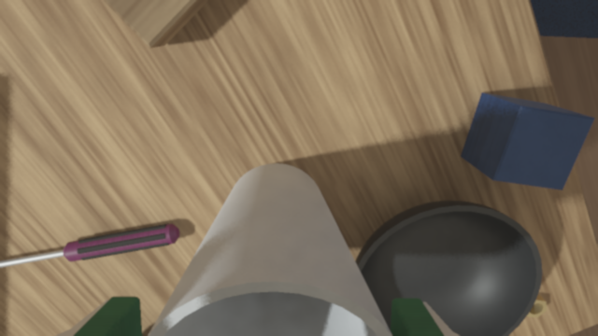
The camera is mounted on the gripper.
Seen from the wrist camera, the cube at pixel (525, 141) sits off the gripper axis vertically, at 6 cm up.
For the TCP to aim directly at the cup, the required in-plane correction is 0 cm right and 3 cm up.
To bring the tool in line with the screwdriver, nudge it left.
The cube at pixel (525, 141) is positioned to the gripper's right.
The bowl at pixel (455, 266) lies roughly 14 cm from the fingertips.
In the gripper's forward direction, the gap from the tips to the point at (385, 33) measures 7 cm.
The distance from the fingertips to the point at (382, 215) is 11 cm.
